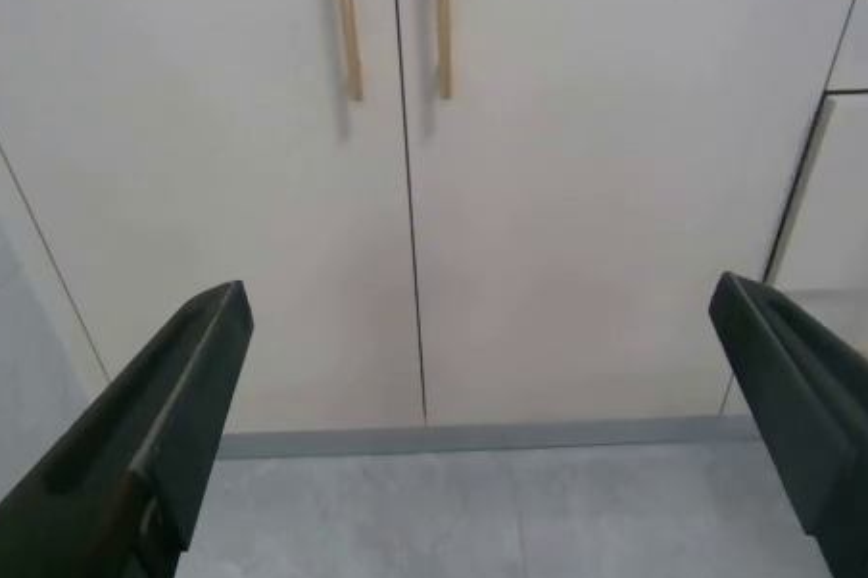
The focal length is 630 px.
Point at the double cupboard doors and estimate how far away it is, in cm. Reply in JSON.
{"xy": [402, 204], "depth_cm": 63.4}
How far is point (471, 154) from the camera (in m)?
0.605
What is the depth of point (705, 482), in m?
0.888
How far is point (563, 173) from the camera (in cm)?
62.2
